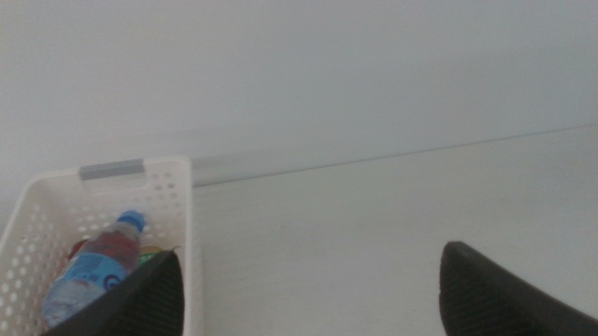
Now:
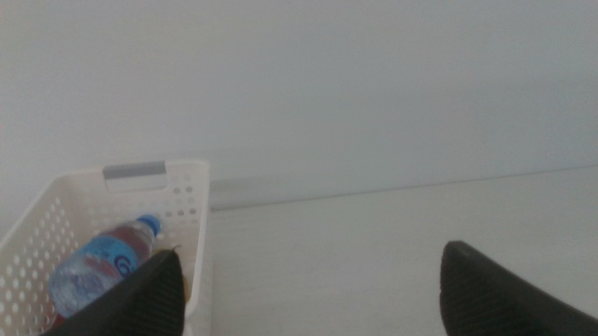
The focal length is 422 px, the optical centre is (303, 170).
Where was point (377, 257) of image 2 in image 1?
[362, 240]
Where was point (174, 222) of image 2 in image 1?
[158, 215]
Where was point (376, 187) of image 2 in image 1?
[362, 156]
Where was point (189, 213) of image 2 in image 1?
[173, 206]
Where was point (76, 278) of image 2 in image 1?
[66, 303]
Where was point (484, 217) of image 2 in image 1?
[468, 191]
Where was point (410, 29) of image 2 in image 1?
[403, 1]
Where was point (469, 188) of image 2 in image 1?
[456, 156]
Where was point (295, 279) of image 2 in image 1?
[282, 266]
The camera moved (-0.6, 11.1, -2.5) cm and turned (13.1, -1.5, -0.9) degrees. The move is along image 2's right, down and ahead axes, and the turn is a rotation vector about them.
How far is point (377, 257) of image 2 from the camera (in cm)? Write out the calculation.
Same point in image 1: (362, 240)
Lens distortion: small
Without the rotation = (362, 240) rotated by (-13.1, 1.5, 0.9) degrees = (376, 347)
Parallax in y = 347 - 257 = 90 px
Pixels from centre = 347 - 170 = 177 px
Depth = (focal length * move down - pixels from centre * move ahead) / parallax = (422 * 11.1 - 177 * (-2.5)) / 90 = (4684.2 - (-442.5)) / 90 = 5126.7 / 90 = 57.0 cm
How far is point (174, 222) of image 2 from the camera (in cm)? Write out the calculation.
Same point in image 1: (158, 215)
Lens distortion: small
Without the rotation = (158, 215) rotated by (-13.1, 1.5, 0.9) degrees = (162, 314)
Parallax in y = 314 - 222 = 92 px
Pixels from centre = 314 - 170 = 144 px
Depth = (focal length * move down - pixels from centre * move ahead) / parallax = (422 * 11.1 - 144 * (-2.5)) / 92 = (4684.2 - (-360)) / 92 = 5044.2 / 92 = 54.8 cm
